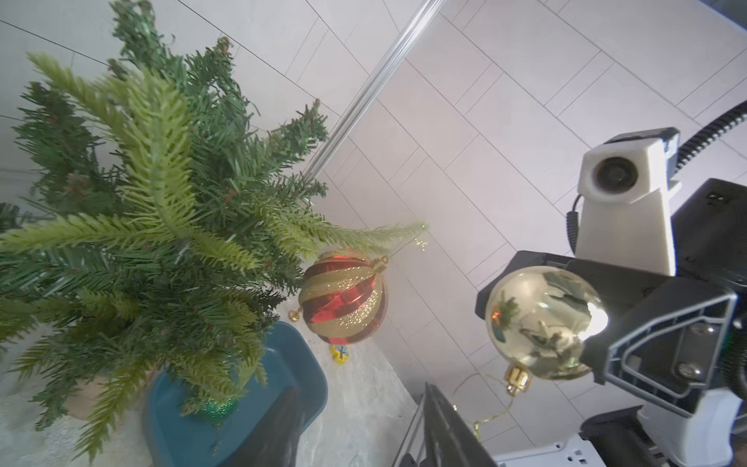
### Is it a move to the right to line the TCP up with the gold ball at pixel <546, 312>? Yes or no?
yes

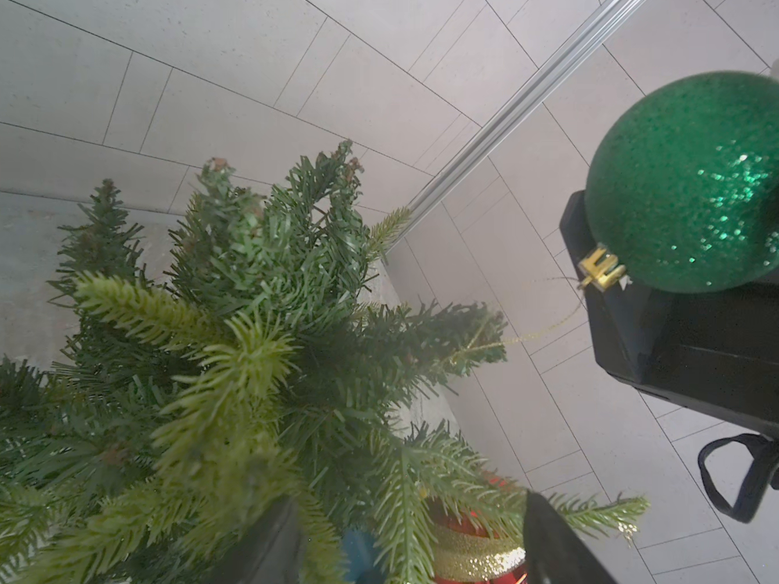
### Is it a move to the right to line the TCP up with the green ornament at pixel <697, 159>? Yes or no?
yes

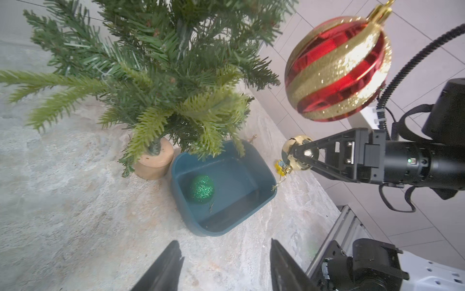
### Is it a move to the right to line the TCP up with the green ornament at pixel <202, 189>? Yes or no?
no

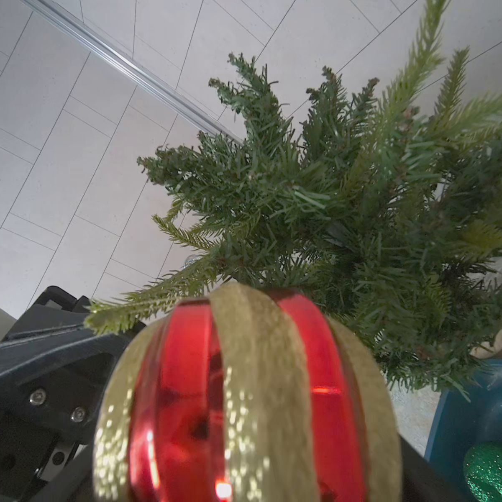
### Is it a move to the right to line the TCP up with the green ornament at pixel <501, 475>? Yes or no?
yes

